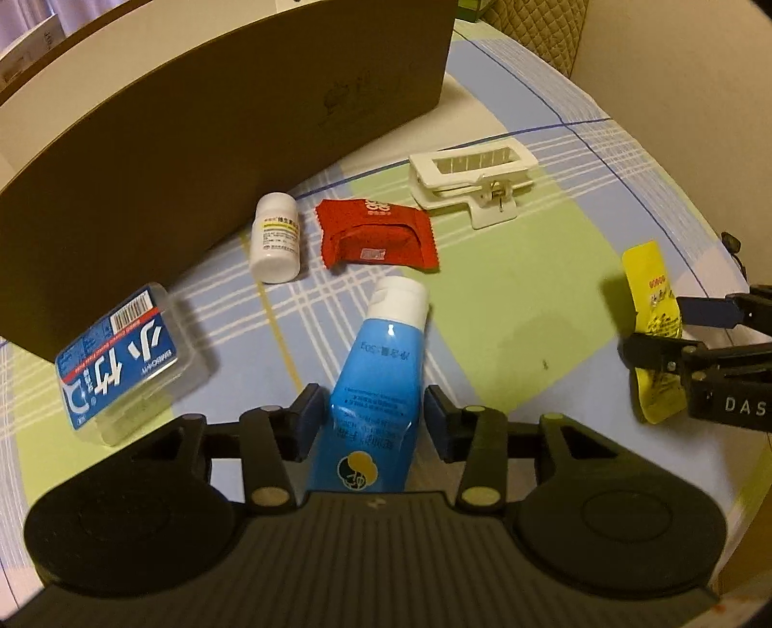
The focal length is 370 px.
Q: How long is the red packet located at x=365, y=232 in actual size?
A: ~5.8 cm
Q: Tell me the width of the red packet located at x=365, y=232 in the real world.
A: ~3.3 cm
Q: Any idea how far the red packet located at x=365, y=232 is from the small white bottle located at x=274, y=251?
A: ~4.6 cm
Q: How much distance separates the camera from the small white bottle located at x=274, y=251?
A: ~16.9 cm
